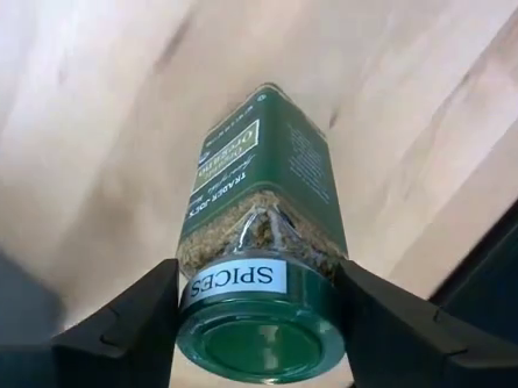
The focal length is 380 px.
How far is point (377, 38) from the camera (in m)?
0.184
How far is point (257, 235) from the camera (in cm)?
9.9
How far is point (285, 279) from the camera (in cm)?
8.9
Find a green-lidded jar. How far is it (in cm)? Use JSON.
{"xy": [257, 221], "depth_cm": 10.2}
